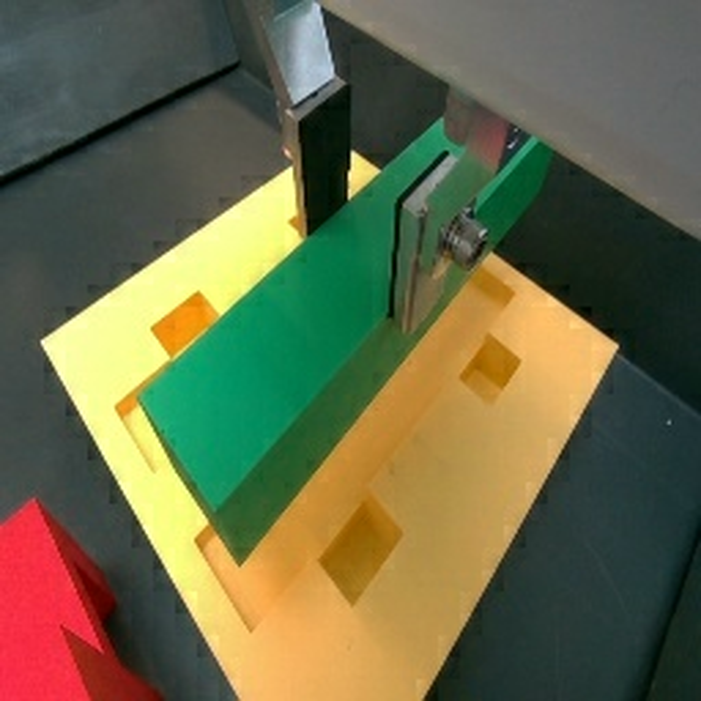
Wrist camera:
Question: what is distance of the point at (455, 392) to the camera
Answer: Around 0.220 m.

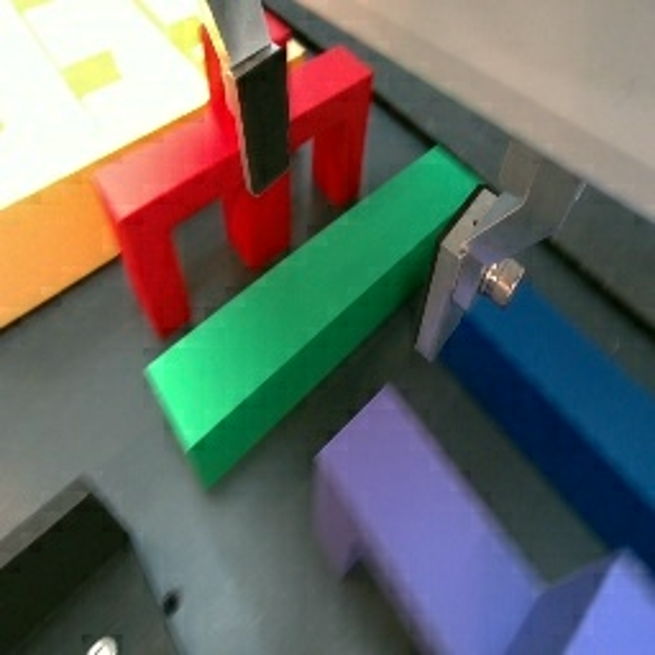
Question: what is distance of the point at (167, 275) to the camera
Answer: Around 0.200 m.

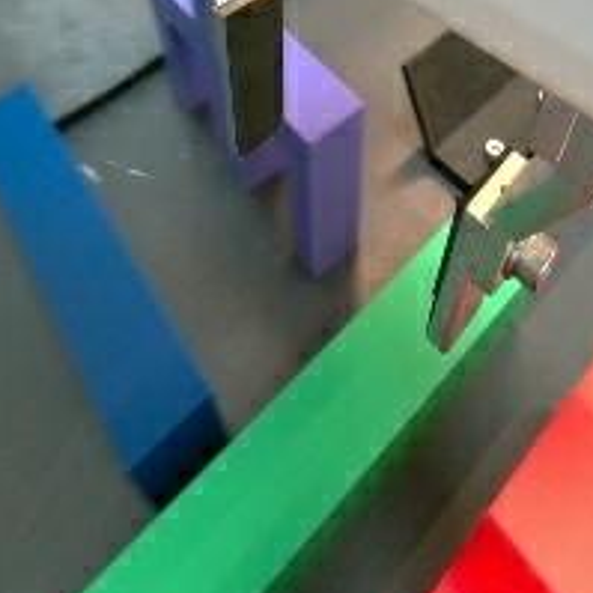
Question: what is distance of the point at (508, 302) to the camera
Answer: Around 0.185 m.

